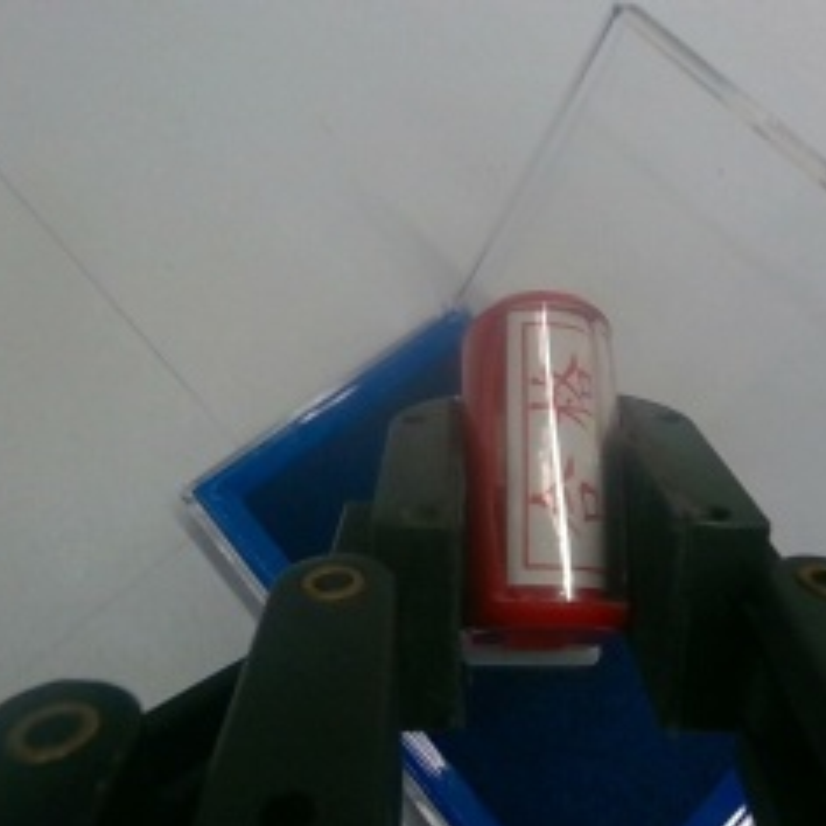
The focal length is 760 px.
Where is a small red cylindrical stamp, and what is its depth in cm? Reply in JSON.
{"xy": [537, 362], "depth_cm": 9.9}
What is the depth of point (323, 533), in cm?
17.6
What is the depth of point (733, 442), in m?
0.22
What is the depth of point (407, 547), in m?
0.08
